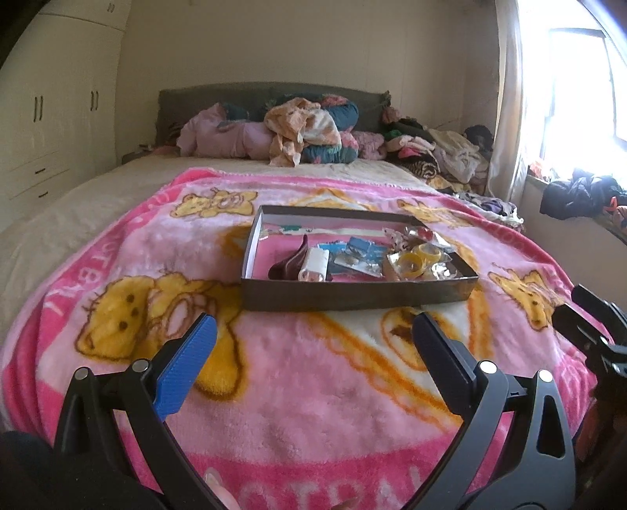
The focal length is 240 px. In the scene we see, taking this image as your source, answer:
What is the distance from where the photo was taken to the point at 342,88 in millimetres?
1842

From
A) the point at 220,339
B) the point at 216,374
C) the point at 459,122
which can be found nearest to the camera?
the point at 216,374

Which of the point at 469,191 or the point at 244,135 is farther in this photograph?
the point at 469,191

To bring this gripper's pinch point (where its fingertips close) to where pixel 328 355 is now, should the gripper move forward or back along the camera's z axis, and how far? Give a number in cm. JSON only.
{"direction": "forward", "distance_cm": 7.1}

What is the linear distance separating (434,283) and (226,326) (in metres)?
0.233

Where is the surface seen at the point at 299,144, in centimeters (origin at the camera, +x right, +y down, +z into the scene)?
(-6.9, -54.6, 117.5)

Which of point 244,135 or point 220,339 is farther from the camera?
point 244,135

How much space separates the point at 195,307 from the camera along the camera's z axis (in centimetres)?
23.1

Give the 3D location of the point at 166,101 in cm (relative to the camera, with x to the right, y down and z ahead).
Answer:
(-137.7, -138.8, 164.2)

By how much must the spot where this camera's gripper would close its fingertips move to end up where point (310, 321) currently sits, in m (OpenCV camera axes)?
(-0.002, 0.038, 0.107)

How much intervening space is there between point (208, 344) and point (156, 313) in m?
0.158

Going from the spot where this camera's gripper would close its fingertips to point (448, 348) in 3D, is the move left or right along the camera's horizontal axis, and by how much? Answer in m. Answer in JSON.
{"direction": "right", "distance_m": 0.052}

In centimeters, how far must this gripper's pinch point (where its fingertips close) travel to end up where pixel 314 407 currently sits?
9.1

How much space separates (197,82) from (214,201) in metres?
2.105

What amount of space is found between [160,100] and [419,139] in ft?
7.634

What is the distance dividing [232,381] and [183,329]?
0.241 feet

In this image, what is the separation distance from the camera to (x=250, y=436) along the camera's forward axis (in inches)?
5.12

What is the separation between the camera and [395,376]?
0.185 meters

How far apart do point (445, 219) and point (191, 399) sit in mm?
664

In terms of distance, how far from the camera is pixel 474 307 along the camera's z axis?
0.879 ft

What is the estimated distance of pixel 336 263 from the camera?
1.039 feet

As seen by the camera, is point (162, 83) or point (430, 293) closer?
point (430, 293)

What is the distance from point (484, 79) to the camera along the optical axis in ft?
4.698

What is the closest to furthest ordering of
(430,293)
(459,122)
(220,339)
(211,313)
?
(220,339)
(211,313)
(430,293)
(459,122)

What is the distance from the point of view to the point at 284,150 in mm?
1124

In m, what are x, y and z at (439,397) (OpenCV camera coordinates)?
(0.113, 0.132, 0.163)

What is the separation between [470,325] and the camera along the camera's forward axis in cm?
23.9
